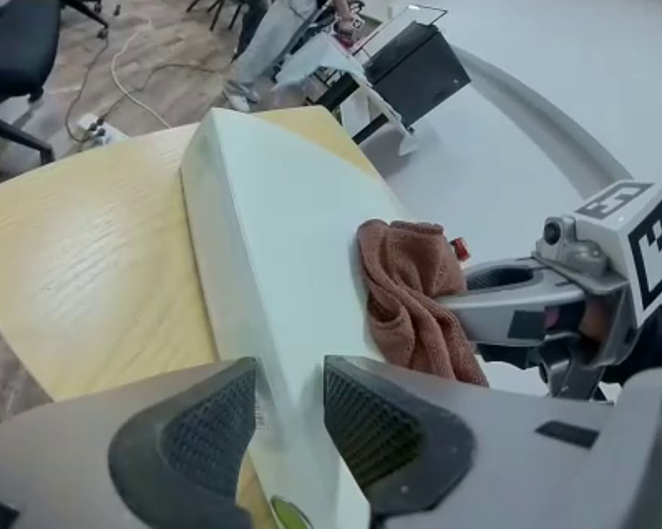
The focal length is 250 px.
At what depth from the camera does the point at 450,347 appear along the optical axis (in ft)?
0.50

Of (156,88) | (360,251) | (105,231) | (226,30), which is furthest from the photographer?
(226,30)

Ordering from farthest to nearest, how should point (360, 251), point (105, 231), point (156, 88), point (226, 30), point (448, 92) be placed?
point (226, 30)
point (448, 92)
point (156, 88)
point (360, 251)
point (105, 231)

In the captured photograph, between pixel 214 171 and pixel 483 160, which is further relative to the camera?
pixel 483 160

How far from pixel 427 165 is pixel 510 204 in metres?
0.65

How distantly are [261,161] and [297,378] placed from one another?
12.9cm

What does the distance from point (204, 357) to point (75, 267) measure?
9.1 centimetres

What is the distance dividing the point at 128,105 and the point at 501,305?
1452mm

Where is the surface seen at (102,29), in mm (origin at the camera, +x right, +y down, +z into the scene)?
(-1237, -1314, 669)

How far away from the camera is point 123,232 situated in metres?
0.12

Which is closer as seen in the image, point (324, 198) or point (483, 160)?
point (324, 198)

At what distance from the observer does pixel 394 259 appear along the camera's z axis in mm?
175

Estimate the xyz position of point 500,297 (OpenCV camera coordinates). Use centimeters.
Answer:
(10.4, 2.2, 14.6)

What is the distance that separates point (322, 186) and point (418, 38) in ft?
4.94

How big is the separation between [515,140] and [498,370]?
1.18 meters

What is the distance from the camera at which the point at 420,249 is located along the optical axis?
172 mm

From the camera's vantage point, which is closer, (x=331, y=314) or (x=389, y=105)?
(x=331, y=314)

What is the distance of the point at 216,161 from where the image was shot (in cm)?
12.9

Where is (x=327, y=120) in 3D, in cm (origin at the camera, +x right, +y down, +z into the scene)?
(0.0, -30.5, 48.2)

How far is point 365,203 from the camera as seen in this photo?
8.26 inches

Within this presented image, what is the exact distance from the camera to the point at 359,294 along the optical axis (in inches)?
6.56

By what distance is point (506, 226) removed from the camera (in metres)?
1.08

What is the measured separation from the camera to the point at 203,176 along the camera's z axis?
0.14 m
